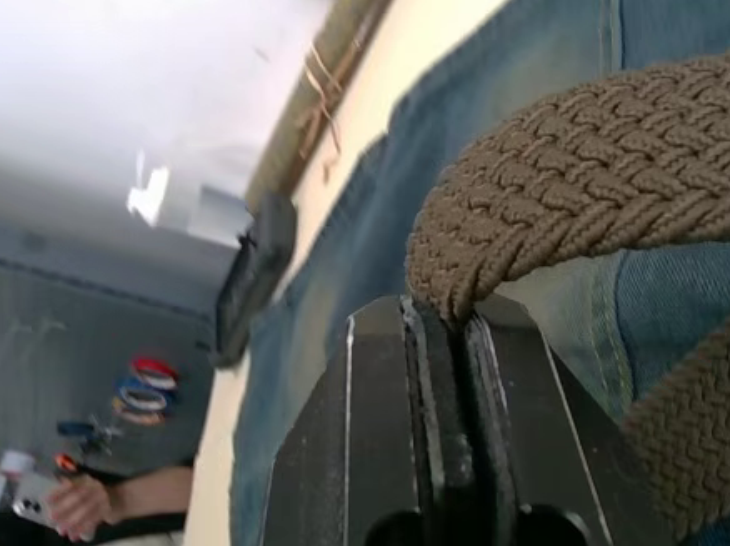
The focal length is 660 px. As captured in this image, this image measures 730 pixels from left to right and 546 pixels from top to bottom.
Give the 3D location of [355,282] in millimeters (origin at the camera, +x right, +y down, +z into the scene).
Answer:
(-5, 6, 394)

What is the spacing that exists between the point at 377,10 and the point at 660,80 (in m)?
0.522

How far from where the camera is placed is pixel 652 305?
0.542 feet

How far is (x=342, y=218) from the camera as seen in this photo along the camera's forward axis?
46.5cm

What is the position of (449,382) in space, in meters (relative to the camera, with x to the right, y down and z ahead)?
(0.009, 0.012, 0.070)

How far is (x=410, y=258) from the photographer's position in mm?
89

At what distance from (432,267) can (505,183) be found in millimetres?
14

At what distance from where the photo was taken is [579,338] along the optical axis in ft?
0.622

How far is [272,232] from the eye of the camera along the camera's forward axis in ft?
2.074

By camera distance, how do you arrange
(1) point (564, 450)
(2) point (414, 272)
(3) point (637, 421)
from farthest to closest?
1. (3) point (637, 421)
2. (2) point (414, 272)
3. (1) point (564, 450)

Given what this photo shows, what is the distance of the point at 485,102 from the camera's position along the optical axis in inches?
12.21

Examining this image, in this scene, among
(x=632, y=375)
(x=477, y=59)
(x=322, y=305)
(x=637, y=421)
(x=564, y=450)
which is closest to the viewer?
(x=564, y=450)

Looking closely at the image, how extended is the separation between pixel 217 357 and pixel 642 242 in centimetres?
72.4

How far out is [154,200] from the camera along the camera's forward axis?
0.859m

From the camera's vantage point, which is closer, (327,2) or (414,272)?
(414,272)

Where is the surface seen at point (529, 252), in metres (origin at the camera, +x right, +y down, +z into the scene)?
(0.019, -0.002, 0.074)

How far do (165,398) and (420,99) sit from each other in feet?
2.868

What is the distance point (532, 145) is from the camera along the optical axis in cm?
7.9

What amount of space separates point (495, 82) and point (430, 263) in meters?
0.245

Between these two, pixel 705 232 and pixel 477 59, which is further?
pixel 477 59

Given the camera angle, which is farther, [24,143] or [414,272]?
[24,143]

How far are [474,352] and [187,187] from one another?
90.5 cm

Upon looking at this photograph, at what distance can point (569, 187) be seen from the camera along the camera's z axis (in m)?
0.073
